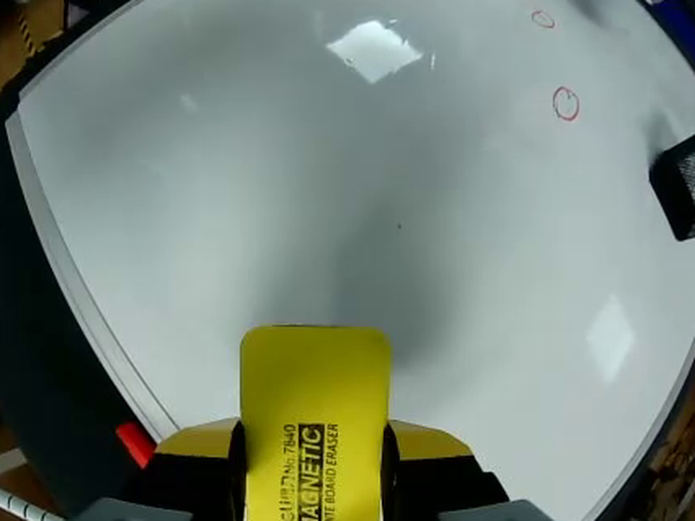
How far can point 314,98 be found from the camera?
0.625ft

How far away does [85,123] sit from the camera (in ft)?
0.576

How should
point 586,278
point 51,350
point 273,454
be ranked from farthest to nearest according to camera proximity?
1. point 586,278
2. point 51,350
3. point 273,454

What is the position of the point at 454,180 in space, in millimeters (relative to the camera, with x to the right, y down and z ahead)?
(62, -46, 189)

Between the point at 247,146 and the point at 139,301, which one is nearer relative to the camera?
the point at 139,301

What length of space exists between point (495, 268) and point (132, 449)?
8.97 inches

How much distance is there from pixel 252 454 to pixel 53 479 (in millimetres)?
200

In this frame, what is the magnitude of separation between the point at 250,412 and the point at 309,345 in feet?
0.088

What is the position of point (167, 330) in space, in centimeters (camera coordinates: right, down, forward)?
(-9.4, 3.6, 16.0)

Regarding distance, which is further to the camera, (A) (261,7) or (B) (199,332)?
(A) (261,7)

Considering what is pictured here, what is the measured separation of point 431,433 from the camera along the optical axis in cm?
9.0

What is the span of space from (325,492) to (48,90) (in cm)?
33.5

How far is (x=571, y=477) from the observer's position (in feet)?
0.543

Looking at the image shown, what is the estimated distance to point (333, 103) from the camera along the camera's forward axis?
19.1cm

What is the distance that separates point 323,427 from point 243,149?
152mm

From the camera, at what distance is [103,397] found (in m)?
0.149

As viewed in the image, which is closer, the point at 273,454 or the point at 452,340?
the point at 273,454

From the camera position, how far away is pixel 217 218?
6.80 inches

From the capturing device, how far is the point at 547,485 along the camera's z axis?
163mm

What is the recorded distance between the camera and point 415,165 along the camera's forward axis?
188 millimetres

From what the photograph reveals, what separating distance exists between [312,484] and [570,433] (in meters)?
0.186

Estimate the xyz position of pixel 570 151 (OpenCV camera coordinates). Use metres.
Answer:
(0.165, -0.081, 0.205)

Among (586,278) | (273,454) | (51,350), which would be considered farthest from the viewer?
(586,278)
